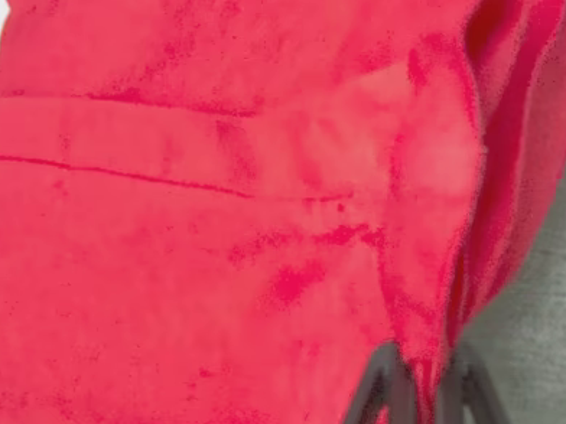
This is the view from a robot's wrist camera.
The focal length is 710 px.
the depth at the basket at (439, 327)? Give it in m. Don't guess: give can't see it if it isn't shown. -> can't see it
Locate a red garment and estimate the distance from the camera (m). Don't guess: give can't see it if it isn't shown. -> (70, 241), 0.158 m
